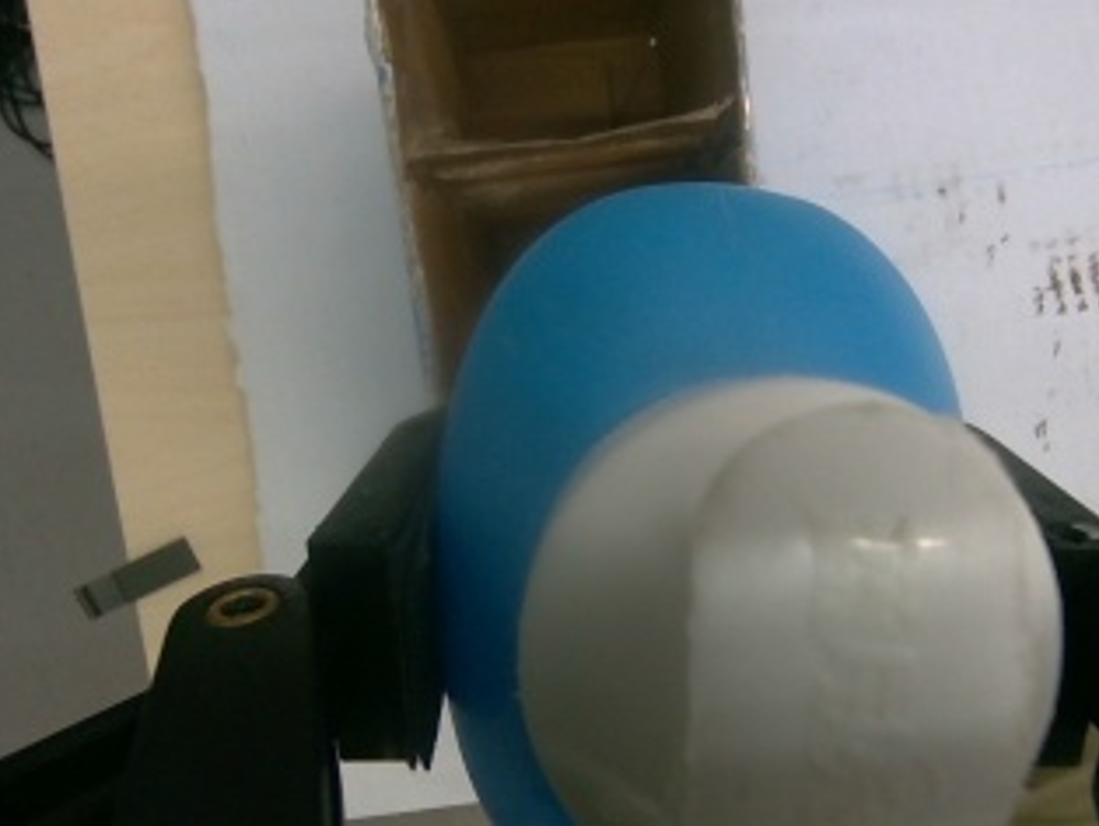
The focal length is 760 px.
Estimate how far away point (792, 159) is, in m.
0.389
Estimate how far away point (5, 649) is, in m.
1.076
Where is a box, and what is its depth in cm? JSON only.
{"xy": [561, 85], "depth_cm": 38.0}
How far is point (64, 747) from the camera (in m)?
0.064
